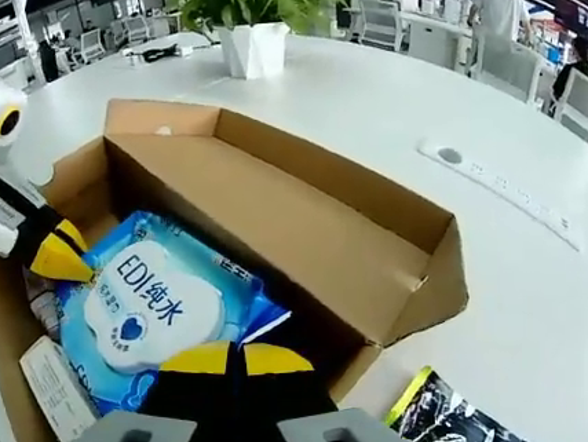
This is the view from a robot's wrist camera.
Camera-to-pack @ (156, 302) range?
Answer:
15cm or so.
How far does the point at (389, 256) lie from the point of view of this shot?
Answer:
Roughly 20cm.
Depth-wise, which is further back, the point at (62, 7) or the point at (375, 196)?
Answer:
The point at (62, 7) is further away.
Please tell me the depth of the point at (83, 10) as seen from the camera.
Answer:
It's about 374cm away.
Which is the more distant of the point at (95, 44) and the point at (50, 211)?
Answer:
The farther one is the point at (95, 44).
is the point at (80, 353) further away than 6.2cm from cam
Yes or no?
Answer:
Yes
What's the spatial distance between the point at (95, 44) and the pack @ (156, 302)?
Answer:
563cm or so.
